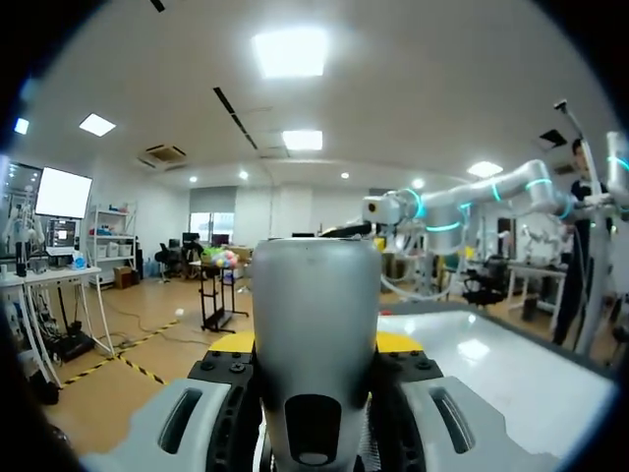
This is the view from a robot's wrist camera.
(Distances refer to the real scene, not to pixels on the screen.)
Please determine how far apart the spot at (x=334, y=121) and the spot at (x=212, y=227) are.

The real-world distance between the spot at (x=334, y=121) and the spot at (x=212, y=227) is approximately 3.85 m.

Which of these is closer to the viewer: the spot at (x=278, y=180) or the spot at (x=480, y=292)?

When the spot at (x=278, y=180) and the spot at (x=480, y=292) are compared by distance to the camera, the closer is the spot at (x=480, y=292).

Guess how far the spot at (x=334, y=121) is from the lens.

Along the camera's viewing axis, the spot at (x=334, y=121) is 2.51 m out.

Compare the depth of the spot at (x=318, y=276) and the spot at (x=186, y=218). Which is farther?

For the spot at (x=318, y=276) versus the spot at (x=186, y=218), the deeper object is the spot at (x=186, y=218).

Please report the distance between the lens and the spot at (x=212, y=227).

In this image, the depth of the spot at (x=212, y=227) is roughly 4.72 m.

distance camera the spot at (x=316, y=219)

From the lens, the spot at (x=316, y=219) is about 4.82 m away.

